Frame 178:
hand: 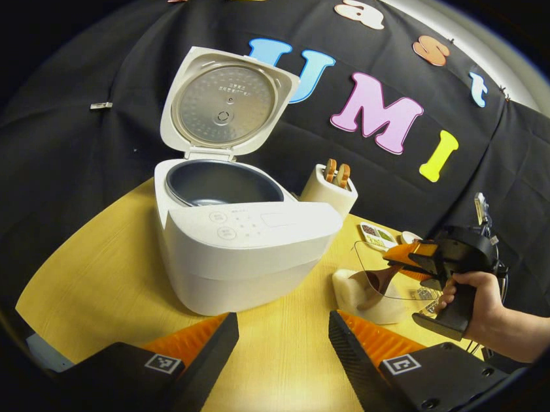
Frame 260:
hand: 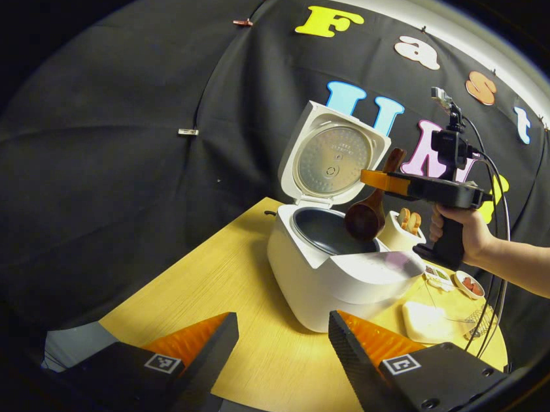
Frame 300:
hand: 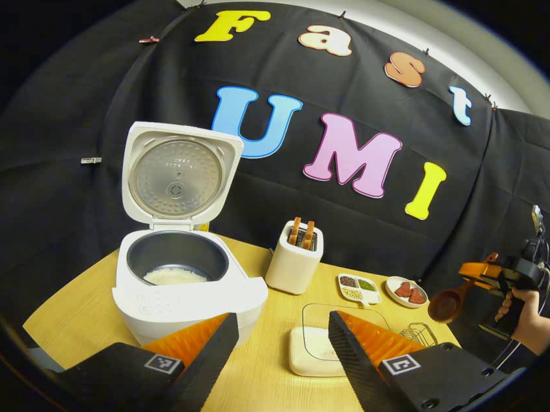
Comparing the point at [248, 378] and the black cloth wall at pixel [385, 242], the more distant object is the black cloth wall at pixel [385, 242].
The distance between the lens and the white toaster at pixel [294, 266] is 0.505 metres.
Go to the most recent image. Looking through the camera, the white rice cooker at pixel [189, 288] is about 0.237 metres away.
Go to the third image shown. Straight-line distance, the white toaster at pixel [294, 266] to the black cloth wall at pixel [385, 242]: 0.526 metres.
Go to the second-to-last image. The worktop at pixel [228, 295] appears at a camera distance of 0.345 metres.
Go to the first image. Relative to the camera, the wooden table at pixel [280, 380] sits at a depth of 0.188 metres.
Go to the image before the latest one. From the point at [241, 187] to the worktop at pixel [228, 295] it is 0.595 metres.
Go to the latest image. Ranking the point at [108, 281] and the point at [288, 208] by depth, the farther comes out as the point at [288, 208].
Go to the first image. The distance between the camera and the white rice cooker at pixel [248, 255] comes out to 0.180 metres.
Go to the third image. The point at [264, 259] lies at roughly 0.692 metres from the camera.
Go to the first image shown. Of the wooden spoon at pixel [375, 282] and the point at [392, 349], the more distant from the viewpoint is the wooden spoon at pixel [375, 282].
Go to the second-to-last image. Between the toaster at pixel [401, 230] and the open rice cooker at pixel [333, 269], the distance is 0.409 metres.
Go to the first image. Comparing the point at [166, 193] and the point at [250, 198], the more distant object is the point at [250, 198].
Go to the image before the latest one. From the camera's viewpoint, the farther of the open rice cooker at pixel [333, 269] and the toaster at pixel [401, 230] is the toaster.
